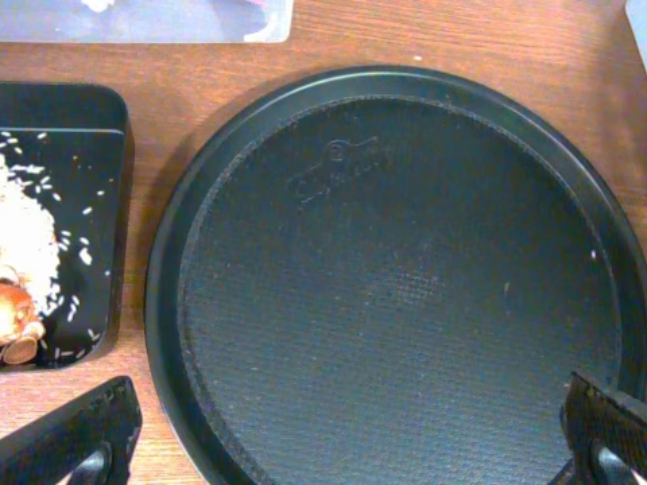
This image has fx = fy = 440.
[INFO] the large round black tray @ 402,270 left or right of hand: right
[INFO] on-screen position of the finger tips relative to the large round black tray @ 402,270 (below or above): below
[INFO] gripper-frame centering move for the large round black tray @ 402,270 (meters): right 0.036, down 0.089
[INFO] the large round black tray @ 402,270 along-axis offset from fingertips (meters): 0.212
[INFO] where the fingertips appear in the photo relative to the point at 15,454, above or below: above
